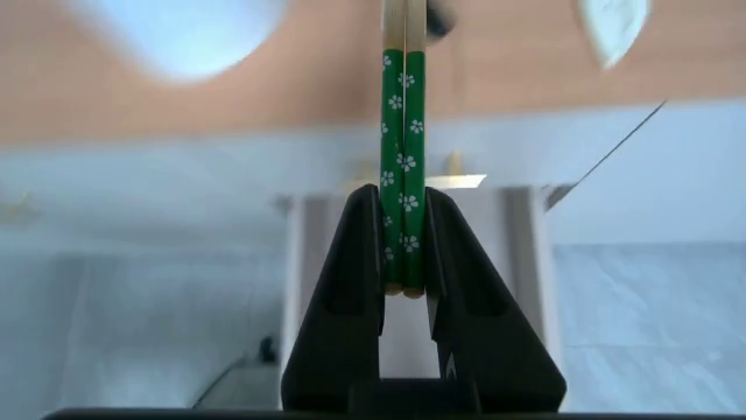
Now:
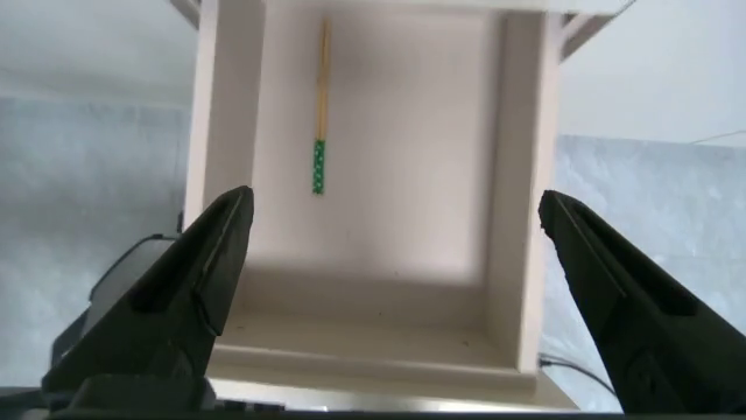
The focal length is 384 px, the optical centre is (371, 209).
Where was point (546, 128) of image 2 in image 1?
[550, 259]
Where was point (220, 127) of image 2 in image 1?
[306, 276]
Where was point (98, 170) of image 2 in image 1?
[189, 303]
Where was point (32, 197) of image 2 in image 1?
[136, 330]
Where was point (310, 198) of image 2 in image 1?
hidden
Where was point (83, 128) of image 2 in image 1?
[180, 269]
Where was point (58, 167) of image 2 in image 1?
[159, 302]
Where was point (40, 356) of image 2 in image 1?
out of view
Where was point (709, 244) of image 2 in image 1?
out of view
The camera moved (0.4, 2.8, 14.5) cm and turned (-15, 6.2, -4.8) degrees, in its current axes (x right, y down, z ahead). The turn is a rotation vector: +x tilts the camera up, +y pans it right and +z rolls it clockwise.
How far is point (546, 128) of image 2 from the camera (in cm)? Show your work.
Same point in image 1: (550, 259)
Lens distortion: small
With the camera's turn undone = (550, 259) rotated by (15, -6.2, 4.8) degrees = (501, 170)
Parallax in x = 501 − 546 = -45 px
Pixels from centre = 501 − 371 = 130 px
Depth = (focal length × move right − pixels from centre × move ahead) / parallax = (384 × 0.4 − 130 × 14.5) / (-45) = (153.6 − 1885) / (-45) = -1731.4 / (-45) = 38.5 cm
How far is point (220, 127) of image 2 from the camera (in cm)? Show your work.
Same point in image 1: (306, 276)
Lens distortion: small
With the camera's turn undone = (306, 276) rotated by (15, -6.2, 4.8) degrees = (262, 168)
Parallax in x = 262 − 220 = 42 px
Pixels from centre = 262 − 371 = -109 px
Depth = (focal length × move right − pixels from centre × move ahead) / parallax = (384 × 0.4 − (-109) × 14.5) / 42 = (153.6 − (-1580.5)) / 42 = 1734.1 / 42 = 41.3 cm
